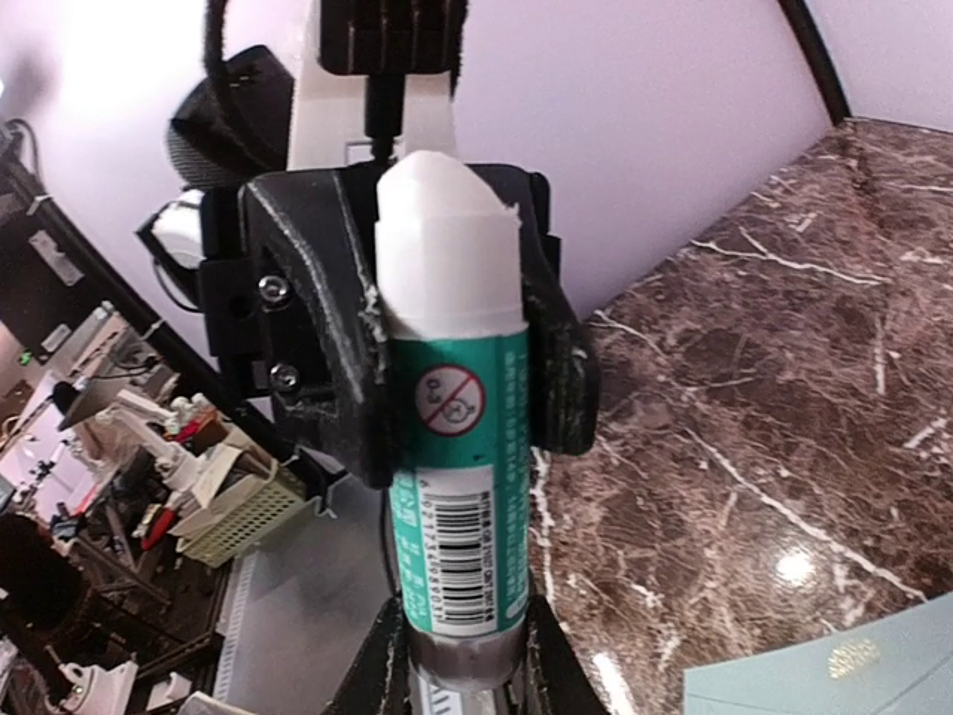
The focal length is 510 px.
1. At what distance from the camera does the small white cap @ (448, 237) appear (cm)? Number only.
6.4
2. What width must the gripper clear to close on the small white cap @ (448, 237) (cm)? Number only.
2.0
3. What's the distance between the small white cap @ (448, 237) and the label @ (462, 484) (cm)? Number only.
3.4
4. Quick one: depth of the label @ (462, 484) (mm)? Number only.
71
